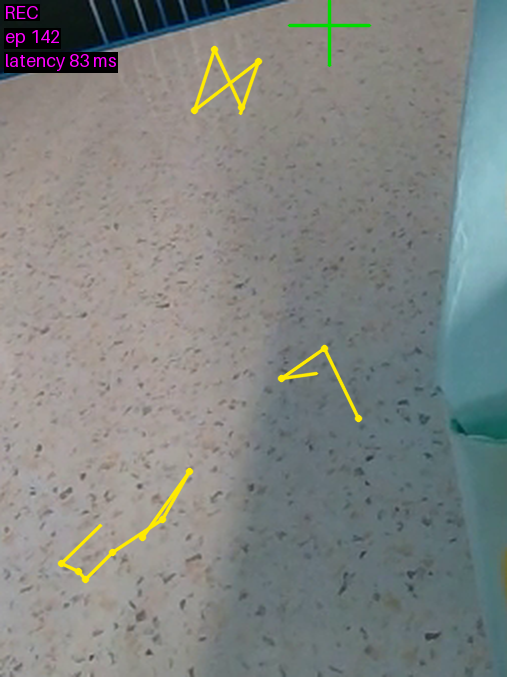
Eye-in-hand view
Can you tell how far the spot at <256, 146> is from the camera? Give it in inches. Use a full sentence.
Along the camera's viewing axis, the spot at <256, 146> is 16.4 in out.
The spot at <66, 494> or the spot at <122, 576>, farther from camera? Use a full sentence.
Ranking the spot at <66, 494> and the spot at <122, 576> by depth, the farther comes out as the spot at <66, 494>.
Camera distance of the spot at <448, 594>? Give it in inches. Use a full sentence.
The depth of the spot at <448, 594> is 7.1 in.
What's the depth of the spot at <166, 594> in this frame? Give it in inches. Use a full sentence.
Along the camera's viewing axis, the spot at <166, 594> is 8.0 in out.
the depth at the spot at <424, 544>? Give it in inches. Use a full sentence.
The spot at <424, 544> appears at a camera distance of 7.6 in.
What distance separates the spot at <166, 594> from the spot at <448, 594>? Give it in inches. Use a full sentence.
The estimated distance from the spot at <448, 594> to the spot at <166, 594> is 2.9 in.
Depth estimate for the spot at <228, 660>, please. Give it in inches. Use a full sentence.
From the lens, the spot at <228, 660> is about 7.2 in away.
